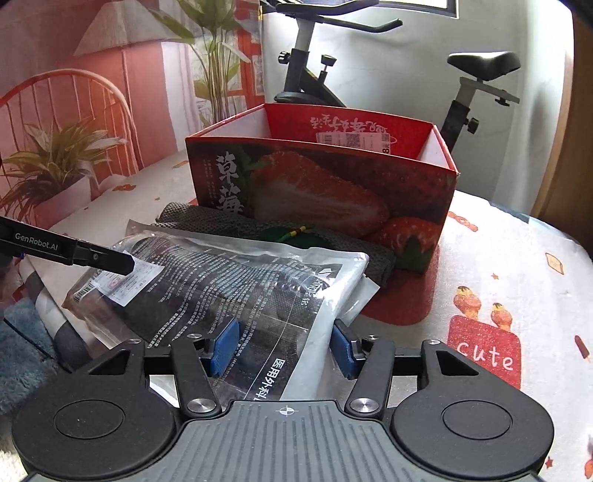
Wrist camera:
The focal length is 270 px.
depth to the bag near x=241, y=282	0.166 m
depth to point x=285, y=177	0.286 m
depth to point x=148, y=75	0.487 m
depth to the exercise bike near x=296, y=69	0.847 m
depth to point x=197, y=53	0.568 m
depth to point x=53, y=189	0.403 m
